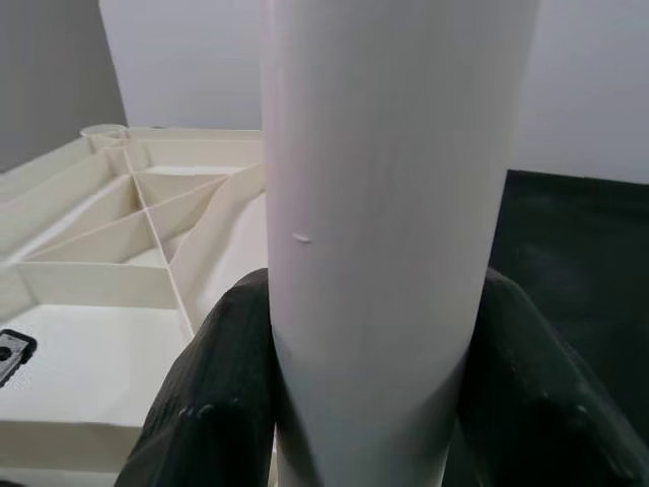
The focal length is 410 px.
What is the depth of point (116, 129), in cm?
52.9
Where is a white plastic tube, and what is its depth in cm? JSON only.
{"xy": [390, 95], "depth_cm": 5.1}
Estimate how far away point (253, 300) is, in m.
0.07
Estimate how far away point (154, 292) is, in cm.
25.6
